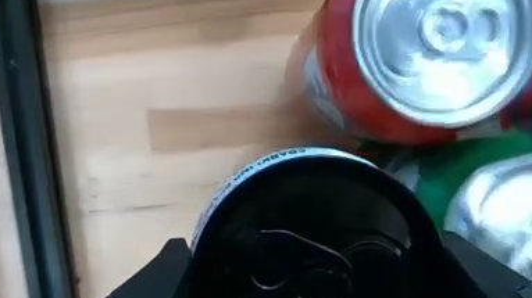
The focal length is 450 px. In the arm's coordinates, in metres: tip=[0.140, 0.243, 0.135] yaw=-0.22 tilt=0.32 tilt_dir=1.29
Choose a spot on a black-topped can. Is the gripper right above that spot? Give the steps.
Black-topped can: at (317, 287)
Where the gripper would land: (288, 262)
Offset right in the picture ~ 0.004 m
Offset up in the picture ~ -0.002 m
Picture right, in the arm's axes = (cos(yaw), sin(yaw)) = (cos(-0.22), sin(-0.22)) = (0.976, -0.218)
Picture up, in the arm's axes = (-sin(yaw), cos(yaw)) = (0.218, 0.976)
Move = offset right * picture right + offset up * picture up = 0.004 * (0.976, -0.218) + (-0.002) * (0.218, 0.976) = (0.003, -0.003) m
Goal = tip + move = (0.140, 0.243) + (0.003, -0.003) = (0.143, 0.240) m
Distance to move = sqrt(0.003**2 + (-0.003)**2) = 0.004 m
Lined up (within 0.02 m)? 0.004 < 0.02, so yes
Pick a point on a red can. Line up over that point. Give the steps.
Red can: at (421, 33)
Where the gripper would land: (288, 262)
Offset right in the picture ~ 0.044 m
Offset up in the picture ~ 0.064 m
Picture right, in the arm's axes = (cos(yaw), sin(yaw)) = (cos(-0.22), sin(-0.22)) = (0.976, -0.218)
Picture up, in the arm's axes = (-sin(yaw), cos(yaw)) = (0.218, 0.976)
Move = offset right * picture right + offset up * picture up = 0.044 * (0.976, -0.218) + 0.064 * (0.218, 0.976) = (0.057, 0.053) m
Goal = tip + move = (0.140, 0.243) + (0.057, 0.053) = (0.197, 0.296) m
Distance to move = sqrt(0.057**2 + 0.053**2) = 0.078 m
Lined up before the move (within 0.02 m)? 0.078 >= 0.02, so no
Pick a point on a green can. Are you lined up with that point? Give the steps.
Green can: at (524, 232)
Where the gripper would land: (288, 262)
Offset right in the picture ~ 0.075 m
Offset up in the picture ~ 0.003 m
Picture right, in the arm's axes = (cos(yaw), sin(yaw)) = (cos(-0.22), sin(-0.22)) = (0.976, -0.218)
Picture up, in the arm's axes = (-sin(yaw), cos(yaw)) = (0.218, 0.976)
Move = offset right * picture right + offset up * picture up = 0.075 * (0.976, -0.218) + 0.003 * (0.218, 0.976) = (0.074, -0.013) m
Goal = tip + move = (0.140, 0.243) + (0.074, -0.013) = (0.214, 0.230) m
Distance to move = sqrt(0.074**2 + (-0.013)**2) = 0.075 m
Lined up (within 0.02 m)? 0.075 >= 0.02, so no
